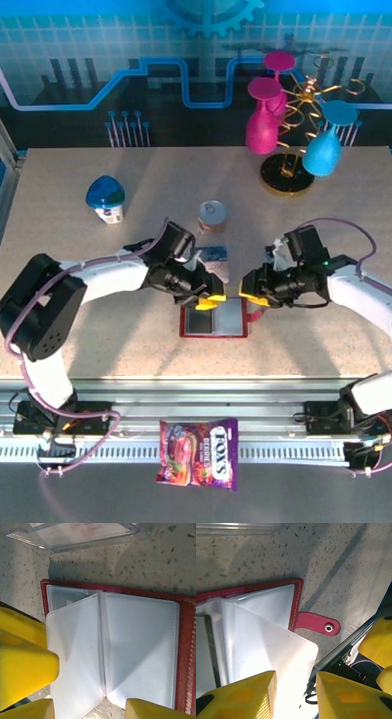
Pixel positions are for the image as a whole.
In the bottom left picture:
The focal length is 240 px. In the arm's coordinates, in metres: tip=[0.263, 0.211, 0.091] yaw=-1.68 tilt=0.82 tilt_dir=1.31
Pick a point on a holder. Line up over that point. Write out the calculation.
Holder: at (188, 656)
Where the gripper would land: (179, 650)
Error right in the picture ~ 0.005 m
Error up in the picture ~ -0.002 m
Picture right, in the arm's axes = (cos(yaw), sin(yaw)) = (cos(-1.68), sin(-1.68)) = (-0.109, -0.994)
Picture up, in the arm's axes = (-sin(yaw), cos(yaw)) = (0.994, -0.109)
Move = error right * picture right + error up * picture up = 0.005 * (-0.109, -0.994) + (-0.002) * (0.994, -0.109) = (-0.003, -0.005) m
New position = tip + move = (0.263, 0.211) + (-0.003, -0.005) = (0.260, 0.206) m
Length of the move = sqrt((-0.003)**2 + (-0.005)**2) = 0.006 m
Already lined up (within 0.02 m)? 0.006 < 0.02, so yes
